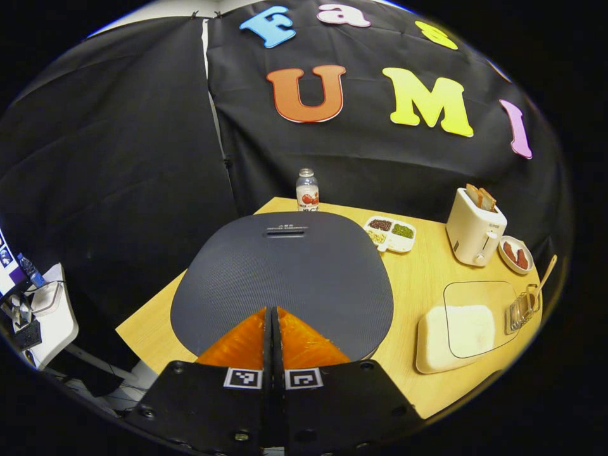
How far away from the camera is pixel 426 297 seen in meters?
0.318

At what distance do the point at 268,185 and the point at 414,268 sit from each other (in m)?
0.616

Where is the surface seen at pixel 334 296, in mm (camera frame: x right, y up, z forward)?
(27, -66, 162)

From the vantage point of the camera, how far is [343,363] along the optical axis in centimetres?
7.1

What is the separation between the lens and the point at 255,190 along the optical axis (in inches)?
31.36

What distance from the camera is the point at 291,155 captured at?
68.3 centimetres

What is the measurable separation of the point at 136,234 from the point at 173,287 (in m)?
0.457

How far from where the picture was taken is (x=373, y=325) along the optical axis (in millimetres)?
138

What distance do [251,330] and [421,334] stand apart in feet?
0.886

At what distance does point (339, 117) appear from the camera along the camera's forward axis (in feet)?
1.898

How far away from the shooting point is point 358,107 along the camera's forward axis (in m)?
0.544

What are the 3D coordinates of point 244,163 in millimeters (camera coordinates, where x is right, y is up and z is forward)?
(-229, 296, 744)

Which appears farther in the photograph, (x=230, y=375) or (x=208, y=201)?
(x=208, y=201)

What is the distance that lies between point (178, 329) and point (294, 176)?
66.6 cm

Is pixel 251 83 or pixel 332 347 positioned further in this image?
pixel 251 83

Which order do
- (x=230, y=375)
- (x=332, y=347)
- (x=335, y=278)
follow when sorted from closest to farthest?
(x=230, y=375), (x=332, y=347), (x=335, y=278)

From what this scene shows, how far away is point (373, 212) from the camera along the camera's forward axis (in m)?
0.623

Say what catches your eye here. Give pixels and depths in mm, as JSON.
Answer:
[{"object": "cooker", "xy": [282, 278], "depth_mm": 178}]
